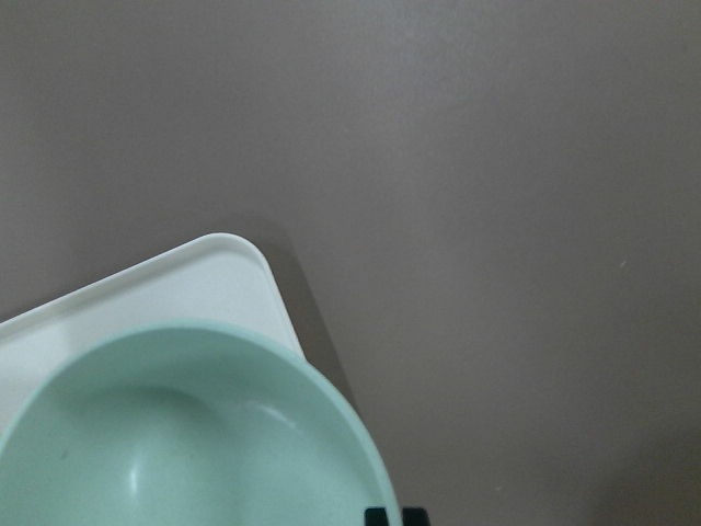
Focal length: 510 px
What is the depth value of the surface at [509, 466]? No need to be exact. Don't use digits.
thirty-one centimetres
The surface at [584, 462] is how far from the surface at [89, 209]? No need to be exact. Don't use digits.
thirty-six centimetres
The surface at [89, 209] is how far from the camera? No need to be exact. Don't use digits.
thirty-five centimetres
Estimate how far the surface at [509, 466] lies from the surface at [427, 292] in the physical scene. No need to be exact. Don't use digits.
twelve centimetres
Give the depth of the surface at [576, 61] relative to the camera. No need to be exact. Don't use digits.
thirty-one centimetres
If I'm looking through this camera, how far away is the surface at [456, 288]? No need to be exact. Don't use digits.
thirty-one centimetres
